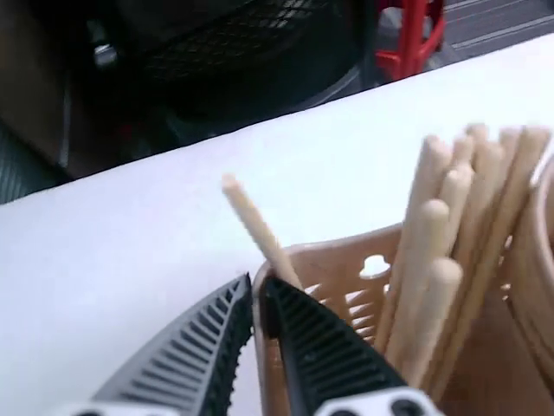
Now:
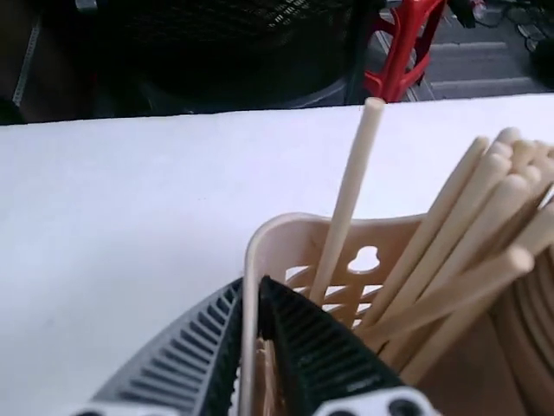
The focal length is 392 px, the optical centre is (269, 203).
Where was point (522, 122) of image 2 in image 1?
[540, 67]
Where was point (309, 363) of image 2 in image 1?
on the gripper
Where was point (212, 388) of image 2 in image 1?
on the gripper
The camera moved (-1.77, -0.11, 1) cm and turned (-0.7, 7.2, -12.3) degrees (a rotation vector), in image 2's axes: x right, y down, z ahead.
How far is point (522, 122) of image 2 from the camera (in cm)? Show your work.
Same point in image 1: (540, 67)
Lens distortion: small
Corrected for the turn = (540, 67) rotated by (0.7, -7.2, 12.3) degrees = (495, 124)
Parallax in x = 495 - 522 = -27 px
Pixels from centre = 495 - 269 = 226 px
Depth = (focal length × move right - pixels from centre × move ahead) / parallax = (392 × (-1.77) - 226 × 1) / (-27) = (-693.84 - 226) / (-27) = -919.84 / (-27) = 34.1 cm
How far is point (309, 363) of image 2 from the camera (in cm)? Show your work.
Same point in image 1: it moves with the camera, so can't triangulate
Estimated depth ≈ 9.4 cm
